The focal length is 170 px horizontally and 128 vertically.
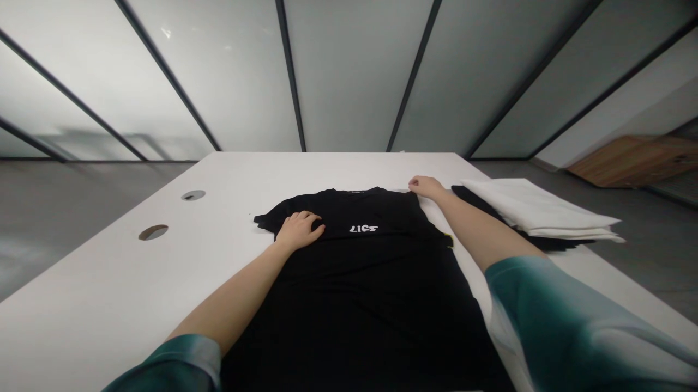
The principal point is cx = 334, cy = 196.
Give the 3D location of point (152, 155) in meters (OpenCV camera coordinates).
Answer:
(-2.411, -0.727, 2.244)

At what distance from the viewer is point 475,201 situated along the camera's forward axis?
0.504m

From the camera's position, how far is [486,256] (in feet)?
0.903

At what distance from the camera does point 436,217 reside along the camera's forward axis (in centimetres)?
46.6

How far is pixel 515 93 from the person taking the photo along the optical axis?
4.918 ft

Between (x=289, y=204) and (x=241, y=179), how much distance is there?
26.4 centimetres

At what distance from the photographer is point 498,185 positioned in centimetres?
47.4

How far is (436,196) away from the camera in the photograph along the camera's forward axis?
0.442m

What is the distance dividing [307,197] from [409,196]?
0.327 metres

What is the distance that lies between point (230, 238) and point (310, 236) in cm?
22.5

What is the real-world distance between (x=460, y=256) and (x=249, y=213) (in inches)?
21.87

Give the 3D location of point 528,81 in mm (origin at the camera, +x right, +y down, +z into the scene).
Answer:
(1634, -1288, 1421)

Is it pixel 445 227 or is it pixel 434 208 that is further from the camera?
pixel 434 208

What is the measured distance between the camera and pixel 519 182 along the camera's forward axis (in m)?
0.499

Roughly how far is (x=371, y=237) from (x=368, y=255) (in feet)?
0.204

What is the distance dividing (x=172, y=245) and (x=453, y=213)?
0.676 m

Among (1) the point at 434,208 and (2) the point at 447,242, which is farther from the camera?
(1) the point at 434,208

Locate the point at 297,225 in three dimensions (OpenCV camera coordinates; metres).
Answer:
(-0.085, 0.087, 0.396)

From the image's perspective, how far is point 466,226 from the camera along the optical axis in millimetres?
327

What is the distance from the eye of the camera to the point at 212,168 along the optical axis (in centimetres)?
71.1
